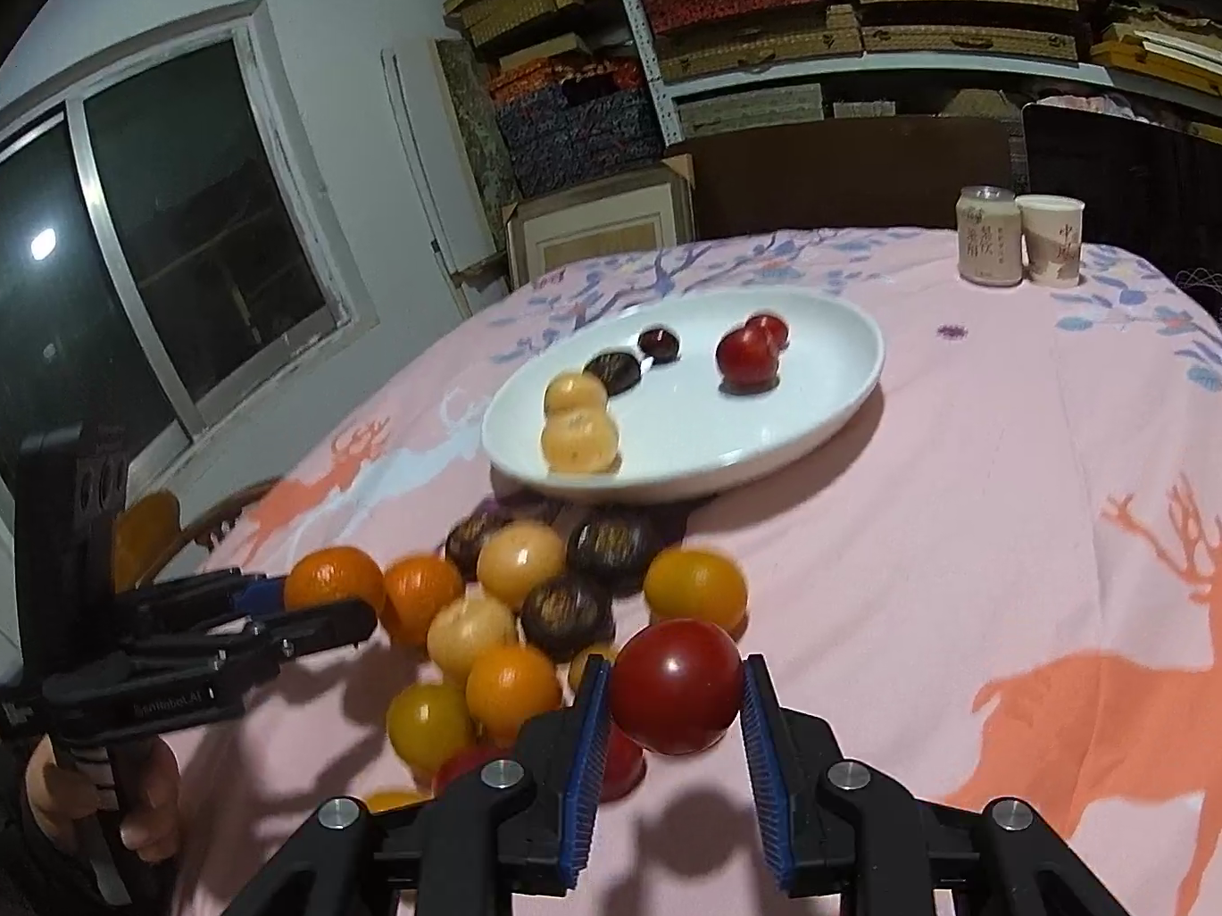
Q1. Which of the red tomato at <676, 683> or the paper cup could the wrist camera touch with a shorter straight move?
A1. The red tomato.

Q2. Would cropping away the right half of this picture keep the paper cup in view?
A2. No.

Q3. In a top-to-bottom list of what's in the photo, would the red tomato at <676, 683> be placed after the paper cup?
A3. Yes.

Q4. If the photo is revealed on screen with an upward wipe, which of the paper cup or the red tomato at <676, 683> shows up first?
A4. The red tomato.

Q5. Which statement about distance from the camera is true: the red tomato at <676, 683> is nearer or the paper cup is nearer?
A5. The red tomato is nearer.

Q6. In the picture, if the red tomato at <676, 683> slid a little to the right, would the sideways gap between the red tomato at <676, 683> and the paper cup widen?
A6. No.

